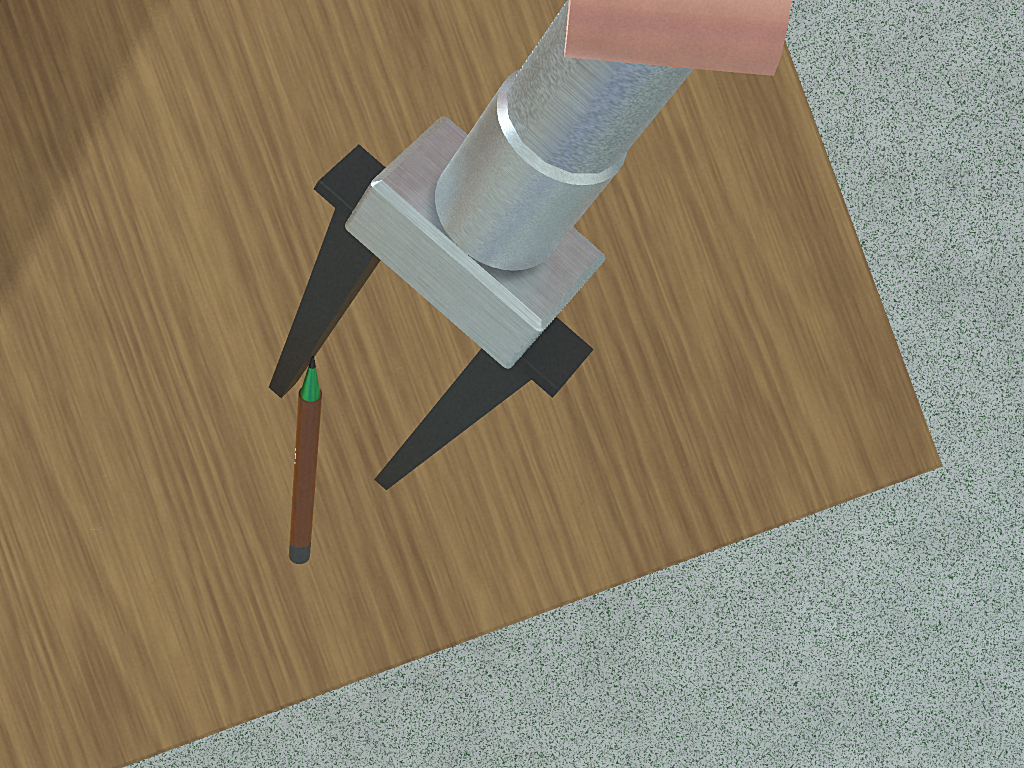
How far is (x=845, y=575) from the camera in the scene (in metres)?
1.695

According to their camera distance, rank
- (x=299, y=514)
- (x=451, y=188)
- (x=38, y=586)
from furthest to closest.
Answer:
(x=38, y=586) > (x=299, y=514) > (x=451, y=188)

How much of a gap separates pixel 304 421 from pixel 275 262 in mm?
162

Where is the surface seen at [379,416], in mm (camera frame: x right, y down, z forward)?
(-63, 15, 861)

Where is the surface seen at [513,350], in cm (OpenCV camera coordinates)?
(0.0, -1.1, 59.5)

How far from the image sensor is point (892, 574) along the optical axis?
1695mm

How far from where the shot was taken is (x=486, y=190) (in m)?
0.556

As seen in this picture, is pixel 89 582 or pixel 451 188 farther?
pixel 89 582

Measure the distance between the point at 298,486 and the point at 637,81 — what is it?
30.4 centimetres

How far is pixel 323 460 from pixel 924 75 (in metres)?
1.019

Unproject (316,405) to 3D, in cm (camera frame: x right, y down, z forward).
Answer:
(-7.6, 0.8, 71.3)

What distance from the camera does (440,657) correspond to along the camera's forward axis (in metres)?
1.693

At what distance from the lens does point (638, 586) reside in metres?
1.695

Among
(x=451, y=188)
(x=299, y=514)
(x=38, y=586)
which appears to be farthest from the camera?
(x=38, y=586)

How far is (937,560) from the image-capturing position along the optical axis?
169.5 cm

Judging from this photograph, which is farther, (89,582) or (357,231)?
(89,582)

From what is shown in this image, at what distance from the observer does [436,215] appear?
0.585 meters

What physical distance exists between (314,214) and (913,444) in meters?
0.303

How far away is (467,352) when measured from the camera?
2.826 feet

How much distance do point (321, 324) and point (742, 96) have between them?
0.945ft

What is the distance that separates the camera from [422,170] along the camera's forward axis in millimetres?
591

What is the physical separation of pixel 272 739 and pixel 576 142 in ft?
4.113

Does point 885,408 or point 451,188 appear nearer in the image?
point 451,188
